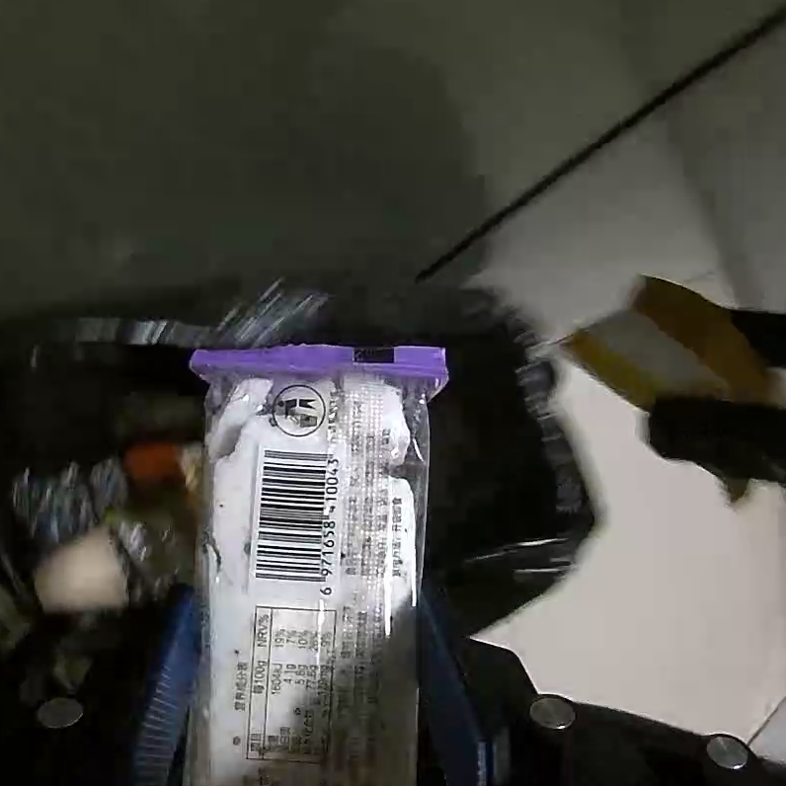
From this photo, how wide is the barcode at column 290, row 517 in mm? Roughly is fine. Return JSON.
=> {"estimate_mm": 12}
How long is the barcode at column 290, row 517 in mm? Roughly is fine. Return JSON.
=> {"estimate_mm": 24}
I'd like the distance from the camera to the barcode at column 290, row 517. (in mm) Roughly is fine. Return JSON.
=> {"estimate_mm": 108}
